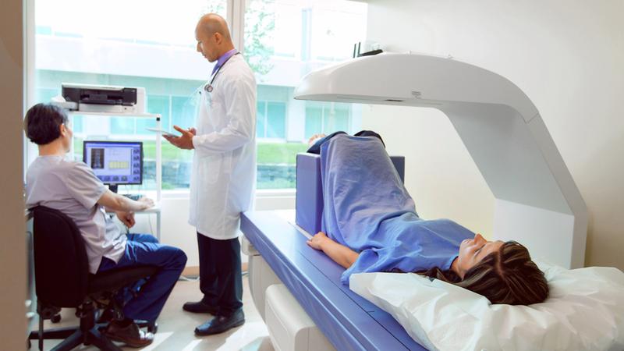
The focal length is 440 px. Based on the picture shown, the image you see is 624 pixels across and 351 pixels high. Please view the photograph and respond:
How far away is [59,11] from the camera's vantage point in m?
3.17

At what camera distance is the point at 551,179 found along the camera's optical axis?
1.49m

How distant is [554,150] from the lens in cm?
145

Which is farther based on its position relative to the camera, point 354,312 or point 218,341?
point 218,341

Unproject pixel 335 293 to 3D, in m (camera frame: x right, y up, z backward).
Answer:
(0.07, -0.35, -1.29)

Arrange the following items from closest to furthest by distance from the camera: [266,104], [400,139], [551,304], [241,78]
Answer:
[551,304]
[241,78]
[400,139]
[266,104]

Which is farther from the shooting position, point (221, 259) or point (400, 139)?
point (400, 139)

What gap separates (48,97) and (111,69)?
0.48 metres

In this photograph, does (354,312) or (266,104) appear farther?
(266,104)

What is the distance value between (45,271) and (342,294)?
139 centimetres

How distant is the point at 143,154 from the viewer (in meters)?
3.02

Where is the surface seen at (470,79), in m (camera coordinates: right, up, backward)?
(0.48, 0.29, -1.33)

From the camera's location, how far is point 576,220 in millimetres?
1533

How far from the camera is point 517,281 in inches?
43.8

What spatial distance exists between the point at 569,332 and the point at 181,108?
3235mm

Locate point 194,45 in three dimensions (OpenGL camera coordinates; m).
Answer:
(-0.94, 1.04, -3.51)

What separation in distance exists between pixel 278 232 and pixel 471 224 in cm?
122

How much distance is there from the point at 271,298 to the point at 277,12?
2.83 meters

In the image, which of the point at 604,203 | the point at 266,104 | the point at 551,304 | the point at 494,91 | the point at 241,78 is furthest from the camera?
the point at 266,104

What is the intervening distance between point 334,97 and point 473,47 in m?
1.54

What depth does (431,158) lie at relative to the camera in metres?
2.92

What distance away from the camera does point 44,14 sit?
10.3 ft

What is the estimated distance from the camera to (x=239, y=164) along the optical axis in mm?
2480
